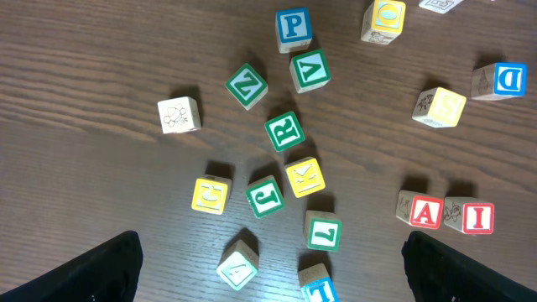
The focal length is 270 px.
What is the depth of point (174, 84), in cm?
28.2
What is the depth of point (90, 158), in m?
0.284
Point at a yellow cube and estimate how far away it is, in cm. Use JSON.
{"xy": [303, 170], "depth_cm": 25.6}
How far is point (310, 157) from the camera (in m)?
0.259
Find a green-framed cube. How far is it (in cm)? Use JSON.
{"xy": [247, 86], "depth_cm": 25.2}
